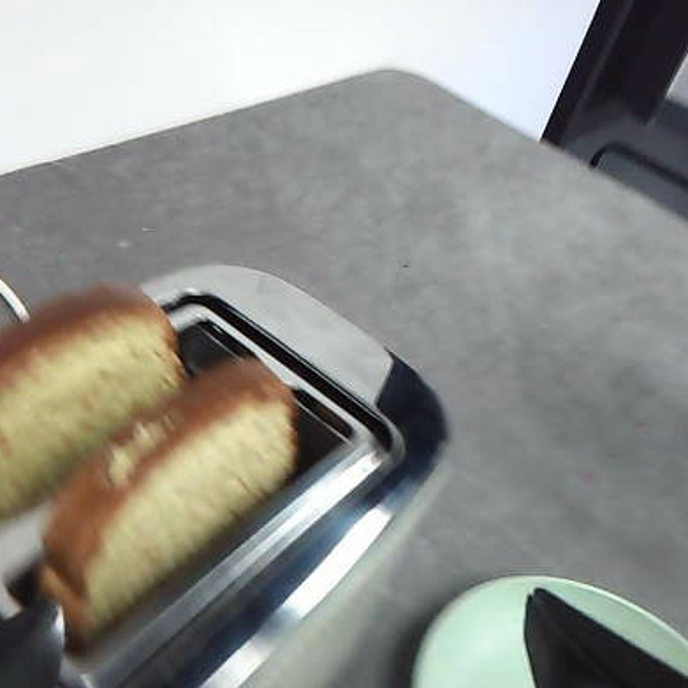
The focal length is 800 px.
Q: If the bread at (39, 395) were knocked straight sideways toward the closer of the photo's left and right edges, which edge would it head for, left or right?
A: left
Q: If someone accidentally deleted half the image and the bread at (39, 395) survived, which half went, right or left?
A: right
